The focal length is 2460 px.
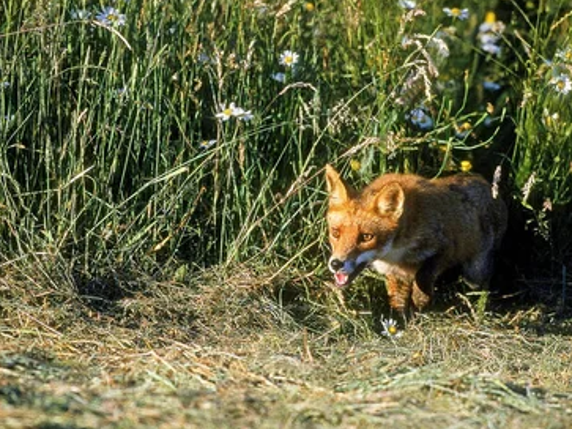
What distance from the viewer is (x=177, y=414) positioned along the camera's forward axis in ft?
26.8

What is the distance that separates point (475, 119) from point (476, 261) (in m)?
1.60

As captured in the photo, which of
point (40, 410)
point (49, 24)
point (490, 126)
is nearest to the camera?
point (40, 410)

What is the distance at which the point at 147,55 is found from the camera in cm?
1191

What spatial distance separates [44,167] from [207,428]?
4176 mm

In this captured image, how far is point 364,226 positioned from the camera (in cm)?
1172

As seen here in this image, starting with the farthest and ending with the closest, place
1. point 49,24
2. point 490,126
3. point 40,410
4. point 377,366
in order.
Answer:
point 490,126, point 49,24, point 377,366, point 40,410

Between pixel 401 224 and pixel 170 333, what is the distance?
1643 mm

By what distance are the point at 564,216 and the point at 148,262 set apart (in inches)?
107

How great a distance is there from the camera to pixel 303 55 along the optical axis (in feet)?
42.7

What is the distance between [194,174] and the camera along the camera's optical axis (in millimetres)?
11996

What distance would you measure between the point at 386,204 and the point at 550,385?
2511mm

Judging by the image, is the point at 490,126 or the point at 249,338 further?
the point at 490,126

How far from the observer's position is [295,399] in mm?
8757

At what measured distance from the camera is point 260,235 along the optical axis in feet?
40.6

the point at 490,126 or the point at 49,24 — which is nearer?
the point at 49,24

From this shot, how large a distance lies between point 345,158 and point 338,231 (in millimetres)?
989

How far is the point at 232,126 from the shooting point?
12.3 m

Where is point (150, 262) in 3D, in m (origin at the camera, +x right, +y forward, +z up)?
(-0.66, 11.93, -0.23)

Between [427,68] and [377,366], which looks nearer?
[377,366]

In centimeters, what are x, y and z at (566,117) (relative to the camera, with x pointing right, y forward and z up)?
(152, 1329, 52)

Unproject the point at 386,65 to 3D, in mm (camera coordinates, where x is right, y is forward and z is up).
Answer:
(518, 12615, 765)

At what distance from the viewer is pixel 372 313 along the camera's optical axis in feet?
40.9
